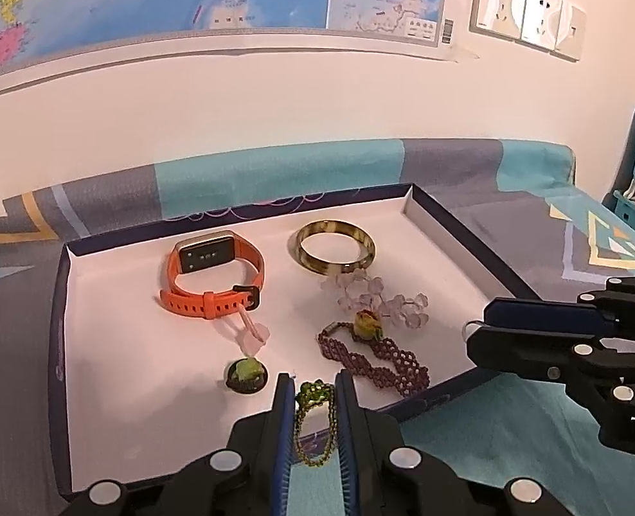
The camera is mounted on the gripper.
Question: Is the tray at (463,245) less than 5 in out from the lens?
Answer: no

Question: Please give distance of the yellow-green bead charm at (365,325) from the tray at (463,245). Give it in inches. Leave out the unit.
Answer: 4.9

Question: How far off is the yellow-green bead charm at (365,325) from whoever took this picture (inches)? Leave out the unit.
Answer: 9.1

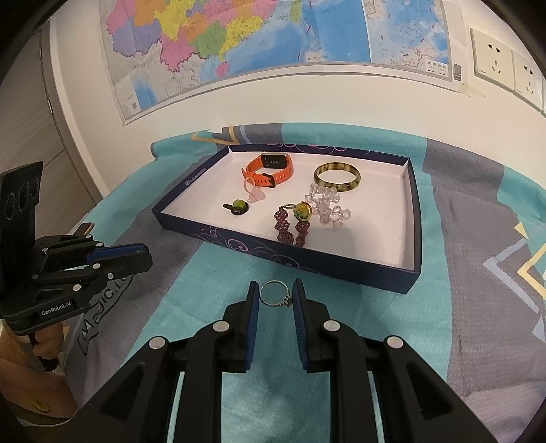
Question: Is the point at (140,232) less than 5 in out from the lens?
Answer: no

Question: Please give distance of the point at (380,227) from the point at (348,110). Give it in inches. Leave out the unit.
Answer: 8.7

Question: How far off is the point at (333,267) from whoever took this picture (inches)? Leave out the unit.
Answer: 6.0

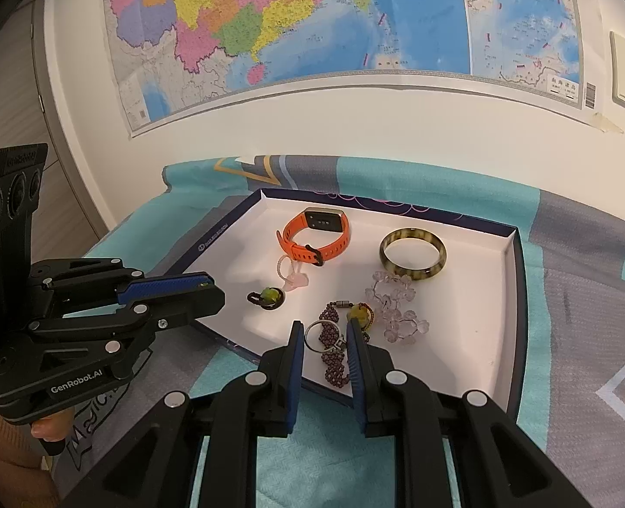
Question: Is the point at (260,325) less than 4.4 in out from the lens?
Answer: no

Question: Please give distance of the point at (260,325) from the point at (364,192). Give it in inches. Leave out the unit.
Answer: 8.3

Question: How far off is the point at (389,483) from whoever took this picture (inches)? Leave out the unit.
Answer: 4.0

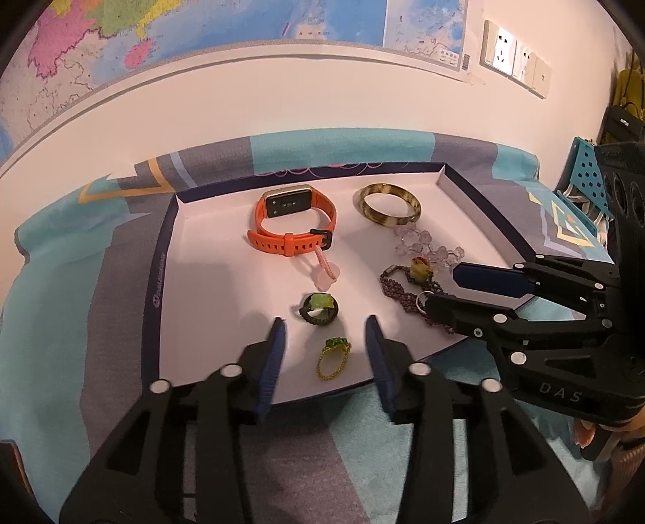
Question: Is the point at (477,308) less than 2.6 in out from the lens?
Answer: no

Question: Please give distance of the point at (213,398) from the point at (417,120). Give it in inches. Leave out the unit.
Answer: 14.7

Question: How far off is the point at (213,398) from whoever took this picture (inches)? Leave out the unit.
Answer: 2.4

